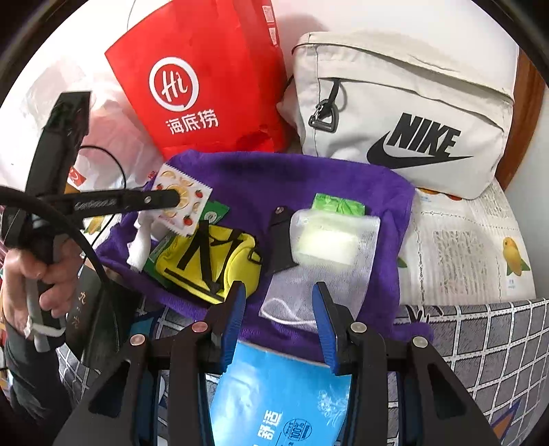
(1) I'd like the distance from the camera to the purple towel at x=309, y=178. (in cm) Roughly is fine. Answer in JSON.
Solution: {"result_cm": 25}
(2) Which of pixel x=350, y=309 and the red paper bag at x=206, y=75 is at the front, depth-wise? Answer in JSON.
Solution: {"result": "pixel x=350, y=309"}
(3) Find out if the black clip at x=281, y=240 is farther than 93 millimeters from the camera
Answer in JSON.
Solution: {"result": true}
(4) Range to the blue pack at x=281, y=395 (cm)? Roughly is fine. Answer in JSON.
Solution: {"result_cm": 10}
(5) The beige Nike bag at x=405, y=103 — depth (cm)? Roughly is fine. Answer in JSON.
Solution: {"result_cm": 16}
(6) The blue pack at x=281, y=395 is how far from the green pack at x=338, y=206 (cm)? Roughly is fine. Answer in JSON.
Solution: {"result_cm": 17}
